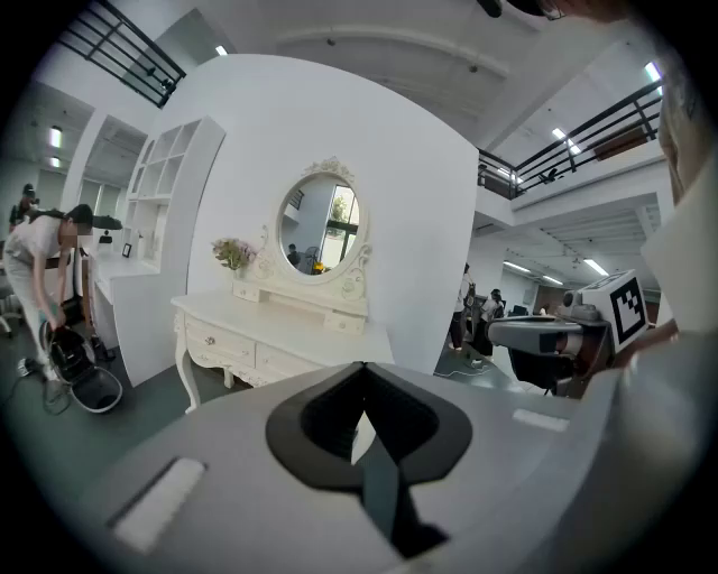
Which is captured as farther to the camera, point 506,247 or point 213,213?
point 506,247

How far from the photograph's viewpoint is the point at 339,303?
0.84 m

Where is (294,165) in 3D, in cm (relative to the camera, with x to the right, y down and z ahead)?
(-40.5, -70.8, 85.6)

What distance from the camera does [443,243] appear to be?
2.986 feet

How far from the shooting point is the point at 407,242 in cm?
89.9

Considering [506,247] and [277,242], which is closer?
[277,242]

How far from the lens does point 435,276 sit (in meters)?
0.93

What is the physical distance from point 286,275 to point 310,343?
1.574 ft

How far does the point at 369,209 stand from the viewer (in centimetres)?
87.3

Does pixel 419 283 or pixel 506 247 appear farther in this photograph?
pixel 506 247

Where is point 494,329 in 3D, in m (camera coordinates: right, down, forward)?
(0.145, 0.051, 0.156)

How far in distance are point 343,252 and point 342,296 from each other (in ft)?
0.78

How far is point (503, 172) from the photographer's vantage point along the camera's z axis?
7.992ft

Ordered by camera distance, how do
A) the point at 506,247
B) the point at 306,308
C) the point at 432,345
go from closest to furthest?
the point at 306,308 < the point at 432,345 < the point at 506,247

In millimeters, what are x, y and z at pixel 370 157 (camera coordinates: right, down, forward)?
(49, -724, 842)

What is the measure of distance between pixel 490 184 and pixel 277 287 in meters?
3.82

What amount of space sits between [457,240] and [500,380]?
2.50 meters

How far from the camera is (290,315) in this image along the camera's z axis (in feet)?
2.46

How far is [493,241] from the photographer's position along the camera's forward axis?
370.3 cm

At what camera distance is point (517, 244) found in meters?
3.66

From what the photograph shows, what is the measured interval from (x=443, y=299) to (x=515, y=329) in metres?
0.87

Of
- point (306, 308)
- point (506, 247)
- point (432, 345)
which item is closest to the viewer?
point (306, 308)

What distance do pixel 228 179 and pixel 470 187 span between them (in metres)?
1.60
